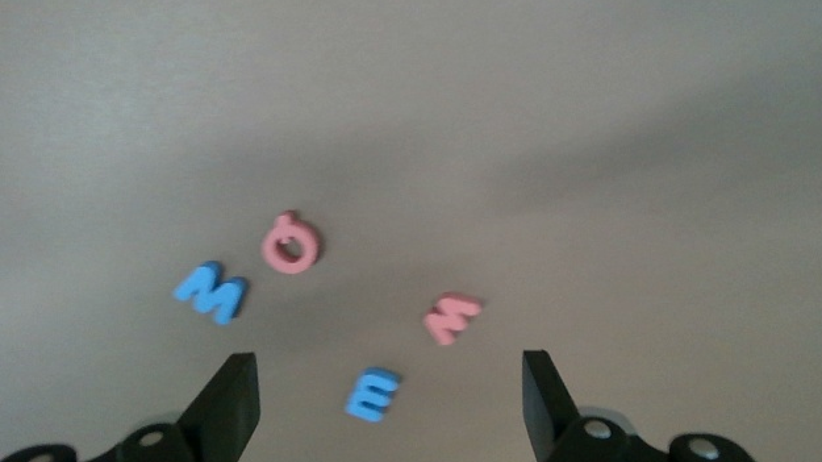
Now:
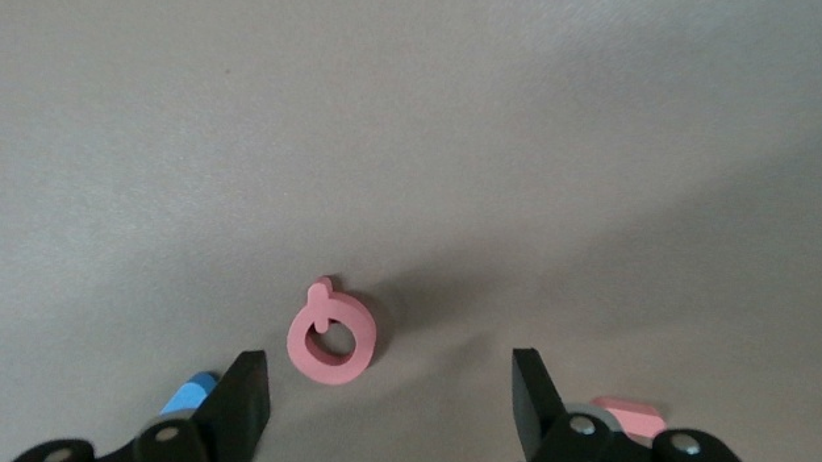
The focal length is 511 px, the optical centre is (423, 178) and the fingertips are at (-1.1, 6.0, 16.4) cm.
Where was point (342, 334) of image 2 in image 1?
[297, 245]
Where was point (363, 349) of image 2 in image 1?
[311, 255]
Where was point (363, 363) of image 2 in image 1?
[310, 263]
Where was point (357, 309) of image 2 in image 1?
[308, 233]
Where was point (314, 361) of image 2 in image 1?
[277, 259]
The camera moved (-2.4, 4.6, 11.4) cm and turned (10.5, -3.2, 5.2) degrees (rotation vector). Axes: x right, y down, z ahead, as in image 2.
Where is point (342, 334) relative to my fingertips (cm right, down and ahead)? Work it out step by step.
In image 1: (297, 245)
Lens distortion: small
With the camera's turn undone = (297, 245) rotated by (-10.5, 3.2, -5.2) degrees = (333, 353)
Parallax in y = 353 - 334 = 19 px
Pixels from centre = 353 - 178 = 175 px
Depth = (focal length × move down - pixels from centre × move ahead) / parallax = (511 × 4.6 - 175 × 11.4) / 19 = (2350.6 - 1995) / 19 = 355.6 / 19 = 18.7 cm
Right of the camera = (x - centre x) × depth / focal length = (342 - 423) × 18.7 / 511 = -3.0 cm
Down from the camera = (y - centre y) × depth / focal length = (334 - 178) × 18.7 / 511 = 5.7 cm
Offset = (right, down, depth) - fingertips = (-3.0, 5.7, 18.7) - (-1.1, 6.0, 16.4) = (-1.9, -0.3, 2.3) cm
Is that point where the fingertips would close? no
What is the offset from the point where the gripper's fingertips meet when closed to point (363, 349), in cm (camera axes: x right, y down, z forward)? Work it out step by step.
In image 1: (311, 255)
Lens distortion: small, but the parallax is too slight for a reliable depth
Estimated depth ≈ 18.4 cm
Right of the camera = (x - centre x) × depth / focal length = (363 - 423) × 18.4 / 511 = -2.2 cm
Down from the camera = (y - centre y) × depth / focal length = (349 - 178) × 18.4 / 511 = 6.2 cm
Offset = (right, down, depth) - fingertips = (-2.2, 6.2, 18.4) - (-1.1, 6.0, 16.4) = (-1.1, 0.2, 2.0) cm
Is that point where the fingertips would close? no
